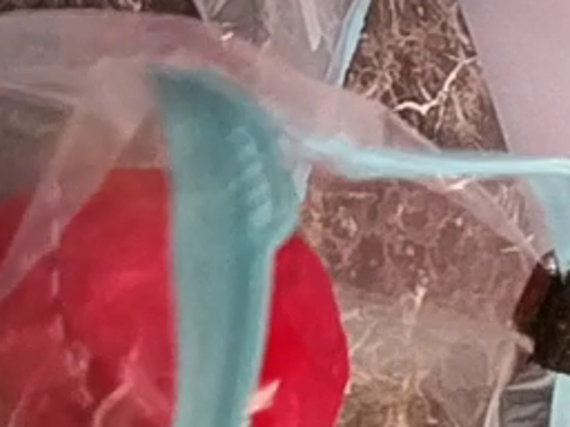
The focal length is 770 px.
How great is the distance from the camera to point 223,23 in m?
0.345

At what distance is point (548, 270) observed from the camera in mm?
113

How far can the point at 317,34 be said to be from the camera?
0.403 metres

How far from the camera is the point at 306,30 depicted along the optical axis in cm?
38.4

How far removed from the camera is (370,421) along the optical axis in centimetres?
39.4

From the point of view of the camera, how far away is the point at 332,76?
1.412 ft

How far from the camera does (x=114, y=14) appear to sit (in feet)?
0.978
